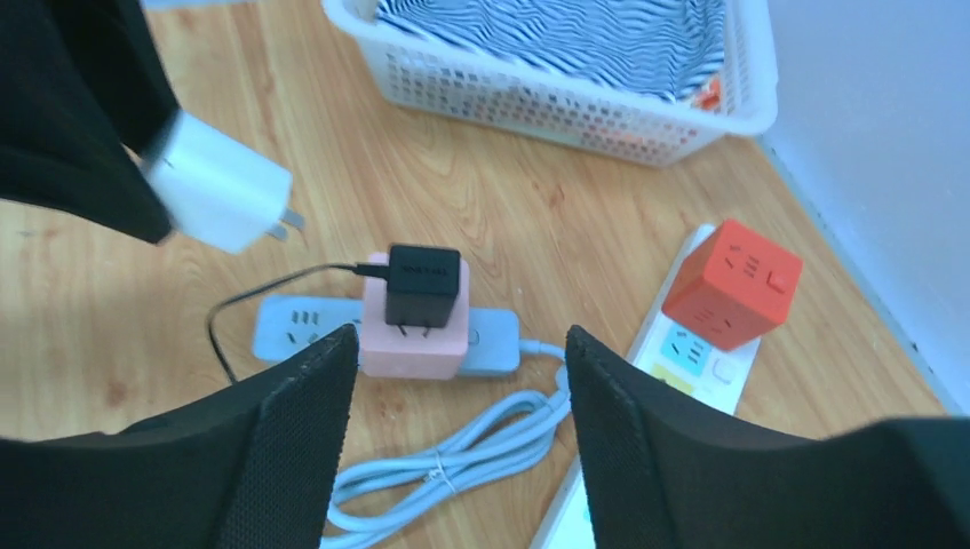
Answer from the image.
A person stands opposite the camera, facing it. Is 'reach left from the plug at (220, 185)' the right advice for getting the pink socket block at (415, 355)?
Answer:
yes
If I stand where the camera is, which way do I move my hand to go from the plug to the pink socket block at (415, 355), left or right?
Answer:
right
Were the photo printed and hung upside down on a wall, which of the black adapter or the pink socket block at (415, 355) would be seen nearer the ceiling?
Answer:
the pink socket block
